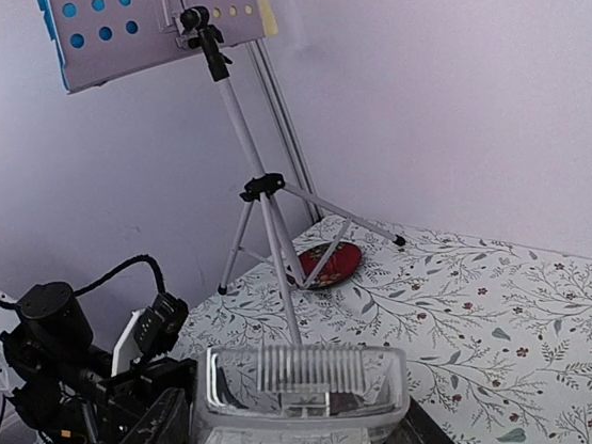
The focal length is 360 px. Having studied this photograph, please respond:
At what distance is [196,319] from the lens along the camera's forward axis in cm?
72.2

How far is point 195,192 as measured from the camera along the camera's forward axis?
808mm

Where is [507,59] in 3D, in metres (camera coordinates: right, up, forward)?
(0.316, 0.239, 0.441)

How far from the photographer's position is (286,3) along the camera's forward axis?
2.305 feet

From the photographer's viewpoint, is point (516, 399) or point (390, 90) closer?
point (516, 399)

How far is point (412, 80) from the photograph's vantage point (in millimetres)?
593

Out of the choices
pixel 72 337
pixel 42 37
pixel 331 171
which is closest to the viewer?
pixel 72 337

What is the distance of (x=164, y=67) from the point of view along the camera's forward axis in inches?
28.08

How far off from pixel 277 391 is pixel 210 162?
0.798 m

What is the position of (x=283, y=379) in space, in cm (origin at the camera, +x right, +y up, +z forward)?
(-0.2, -3.0, 6.6)

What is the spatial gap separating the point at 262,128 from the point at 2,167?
2.011ft

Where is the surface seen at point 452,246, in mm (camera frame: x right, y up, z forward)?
(302, -46, 656)

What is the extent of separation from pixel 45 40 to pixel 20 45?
5.4 centimetres

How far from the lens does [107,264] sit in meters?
0.702

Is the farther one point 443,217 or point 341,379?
point 443,217

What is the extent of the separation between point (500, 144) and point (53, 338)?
2.148 ft

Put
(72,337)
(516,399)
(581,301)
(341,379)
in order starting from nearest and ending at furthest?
1. (341,379)
2. (72,337)
3. (516,399)
4. (581,301)

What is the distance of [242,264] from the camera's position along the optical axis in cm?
88.8

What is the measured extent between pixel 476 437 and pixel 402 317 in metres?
0.239

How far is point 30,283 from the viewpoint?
601mm

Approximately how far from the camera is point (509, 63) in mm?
443

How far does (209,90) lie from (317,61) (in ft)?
0.839

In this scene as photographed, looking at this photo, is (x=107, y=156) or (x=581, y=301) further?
(x=107, y=156)
